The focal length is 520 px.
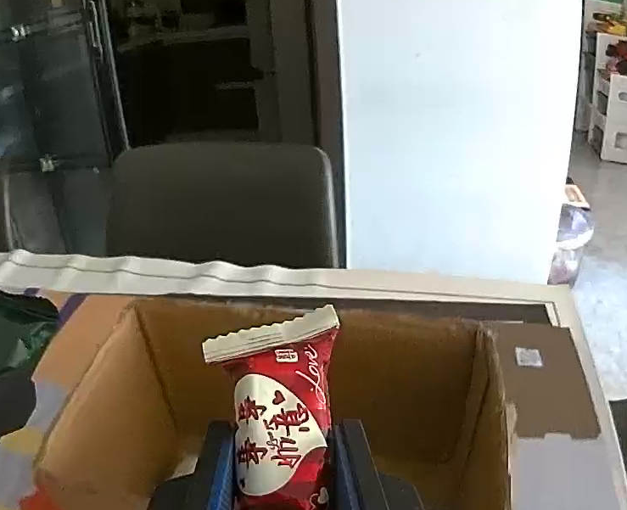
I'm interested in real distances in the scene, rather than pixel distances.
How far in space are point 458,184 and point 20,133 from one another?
60.75 inches

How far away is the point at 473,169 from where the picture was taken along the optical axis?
1319mm

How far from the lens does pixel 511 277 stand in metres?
1.46

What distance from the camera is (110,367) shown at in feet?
0.99

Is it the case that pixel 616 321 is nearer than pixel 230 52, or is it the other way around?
pixel 616 321

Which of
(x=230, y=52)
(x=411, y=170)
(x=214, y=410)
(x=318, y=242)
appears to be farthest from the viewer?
(x=230, y=52)

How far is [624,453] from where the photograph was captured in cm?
62.0

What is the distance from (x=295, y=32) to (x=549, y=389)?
48.34 inches

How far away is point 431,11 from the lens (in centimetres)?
113.9

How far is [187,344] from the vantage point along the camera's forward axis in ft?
1.14

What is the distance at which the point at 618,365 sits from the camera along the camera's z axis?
148.7cm

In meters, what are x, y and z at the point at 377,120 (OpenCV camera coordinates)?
(0.166, -0.344, 1.306)

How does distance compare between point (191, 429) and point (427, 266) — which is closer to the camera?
point (191, 429)

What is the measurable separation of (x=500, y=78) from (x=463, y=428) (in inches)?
42.57

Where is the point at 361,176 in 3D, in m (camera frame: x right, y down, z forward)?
(0.130, -0.210, 1.393)

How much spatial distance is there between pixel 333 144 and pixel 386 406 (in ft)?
3.58

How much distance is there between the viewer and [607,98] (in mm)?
2908

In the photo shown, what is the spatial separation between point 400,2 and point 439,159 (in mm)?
417

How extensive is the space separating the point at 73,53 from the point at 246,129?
1955mm

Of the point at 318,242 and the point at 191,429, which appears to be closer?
the point at 191,429

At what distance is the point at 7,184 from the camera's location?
0.80 metres

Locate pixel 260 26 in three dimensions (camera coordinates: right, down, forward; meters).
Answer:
(-0.156, -0.704, 1.498)

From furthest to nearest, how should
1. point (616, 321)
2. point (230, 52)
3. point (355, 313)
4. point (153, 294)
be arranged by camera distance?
point (230, 52), point (616, 321), point (153, 294), point (355, 313)
